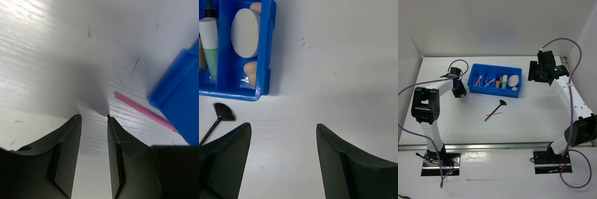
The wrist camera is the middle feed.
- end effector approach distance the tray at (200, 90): 13.0 centimetres.
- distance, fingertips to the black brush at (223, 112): 27.8 centimetres.
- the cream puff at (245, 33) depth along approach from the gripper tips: 22.5 centimetres.
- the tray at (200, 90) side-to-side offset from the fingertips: 14.8 centimetres to the left.
